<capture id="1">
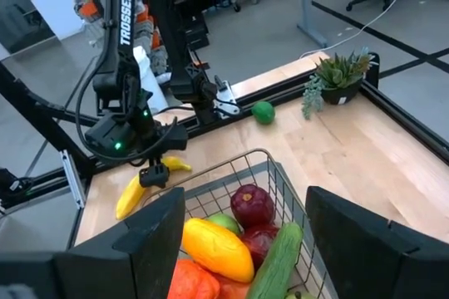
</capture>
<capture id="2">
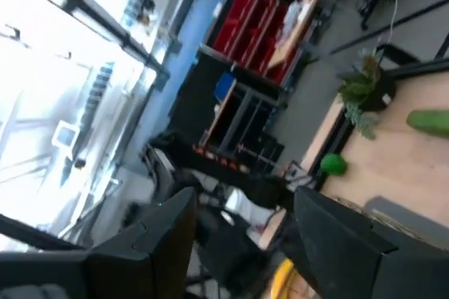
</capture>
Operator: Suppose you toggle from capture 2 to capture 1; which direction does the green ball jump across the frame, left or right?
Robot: left
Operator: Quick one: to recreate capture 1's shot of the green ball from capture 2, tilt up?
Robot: no
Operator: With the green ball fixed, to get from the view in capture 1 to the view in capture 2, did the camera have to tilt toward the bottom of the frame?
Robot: no
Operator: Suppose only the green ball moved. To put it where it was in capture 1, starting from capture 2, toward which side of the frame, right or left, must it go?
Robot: left
